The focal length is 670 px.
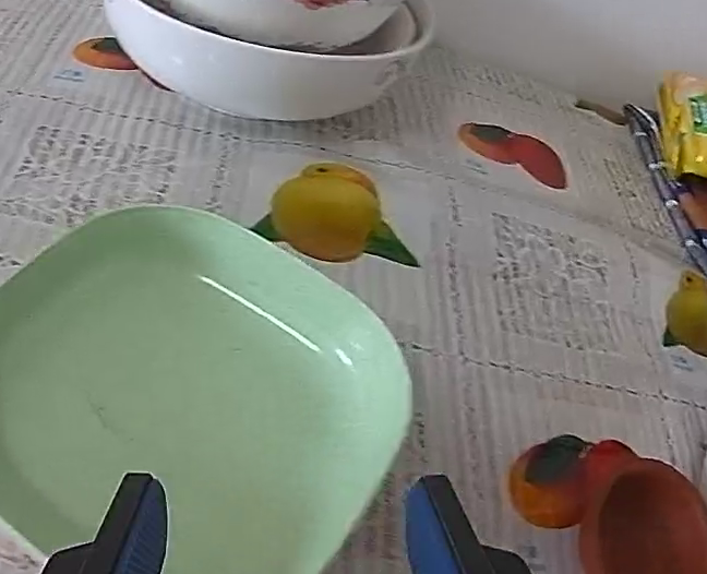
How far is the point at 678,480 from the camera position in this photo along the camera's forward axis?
10.39 inches

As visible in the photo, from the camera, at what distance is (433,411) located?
0.282 meters

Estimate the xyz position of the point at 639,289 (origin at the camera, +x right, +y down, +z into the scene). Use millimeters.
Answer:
(175, 0, 383)

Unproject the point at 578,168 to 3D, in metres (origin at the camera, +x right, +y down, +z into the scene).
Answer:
(0.162, -0.085, 0.459)

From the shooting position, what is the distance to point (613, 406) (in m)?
0.320

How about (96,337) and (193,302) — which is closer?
(96,337)

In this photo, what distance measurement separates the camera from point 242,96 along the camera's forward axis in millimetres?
327

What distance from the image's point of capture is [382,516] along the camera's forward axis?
0.803ft

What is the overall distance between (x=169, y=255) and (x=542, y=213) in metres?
0.235

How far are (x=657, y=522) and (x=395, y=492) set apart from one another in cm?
12.1

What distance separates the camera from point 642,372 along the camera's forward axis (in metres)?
0.343

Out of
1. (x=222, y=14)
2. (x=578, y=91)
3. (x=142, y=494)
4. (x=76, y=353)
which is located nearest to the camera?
(x=142, y=494)

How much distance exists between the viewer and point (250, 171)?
0.333 meters

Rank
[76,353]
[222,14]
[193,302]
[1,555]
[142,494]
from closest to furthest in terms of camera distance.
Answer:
[142,494], [1,555], [76,353], [193,302], [222,14]

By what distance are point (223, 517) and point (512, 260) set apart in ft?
0.713

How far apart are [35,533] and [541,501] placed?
0.201 m

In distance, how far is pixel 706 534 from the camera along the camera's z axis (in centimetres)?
25.2

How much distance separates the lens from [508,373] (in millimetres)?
310

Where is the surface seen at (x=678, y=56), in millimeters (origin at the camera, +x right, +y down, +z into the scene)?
(297, -210, 534)

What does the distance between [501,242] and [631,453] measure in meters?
0.133

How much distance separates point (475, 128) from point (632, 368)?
193 mm

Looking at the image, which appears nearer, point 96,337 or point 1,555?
point 1,555

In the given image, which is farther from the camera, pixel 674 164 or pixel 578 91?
pixel 578 91
